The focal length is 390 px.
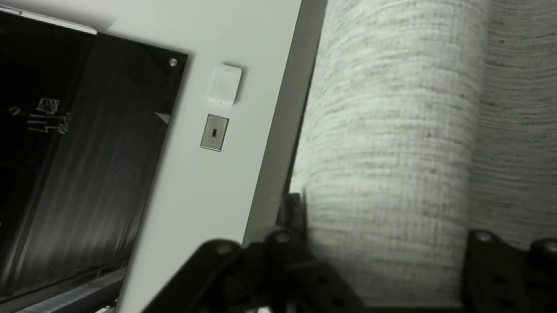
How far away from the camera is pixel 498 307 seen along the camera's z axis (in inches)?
3.32

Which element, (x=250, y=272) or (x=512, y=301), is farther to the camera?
(x=250, y=272)

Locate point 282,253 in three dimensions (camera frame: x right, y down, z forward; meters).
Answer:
(0.001, 0.029, 0.115)

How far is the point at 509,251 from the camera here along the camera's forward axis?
0.119 meters

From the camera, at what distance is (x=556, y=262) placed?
0.353 feet

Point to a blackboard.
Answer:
(50, 160)

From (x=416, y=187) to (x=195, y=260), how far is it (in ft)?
0.237

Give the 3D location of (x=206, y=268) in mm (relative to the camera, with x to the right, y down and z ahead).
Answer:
(-20, 31, 107)

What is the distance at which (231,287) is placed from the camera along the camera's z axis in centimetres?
11.2

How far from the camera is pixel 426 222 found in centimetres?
12.0

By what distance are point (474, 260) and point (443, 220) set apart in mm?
19

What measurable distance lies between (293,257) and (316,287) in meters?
0.020

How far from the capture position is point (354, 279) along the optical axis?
0.391 feet

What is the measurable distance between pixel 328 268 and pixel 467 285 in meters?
0.036

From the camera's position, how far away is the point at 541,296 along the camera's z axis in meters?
0.112

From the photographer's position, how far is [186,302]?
0.094 meters
